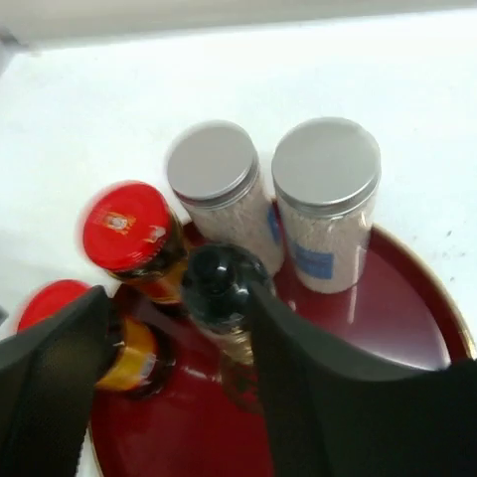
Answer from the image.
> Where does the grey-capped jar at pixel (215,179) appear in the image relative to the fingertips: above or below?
The grey-capped jar at pixel (215,179) appears above the fingertips in the image.
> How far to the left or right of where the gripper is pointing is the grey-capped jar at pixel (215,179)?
I'd say 2.1 centimeters to the right.
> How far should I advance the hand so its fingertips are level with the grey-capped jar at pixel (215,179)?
About 10.2 centimeters, forward only.
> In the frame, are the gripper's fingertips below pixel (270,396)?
No.
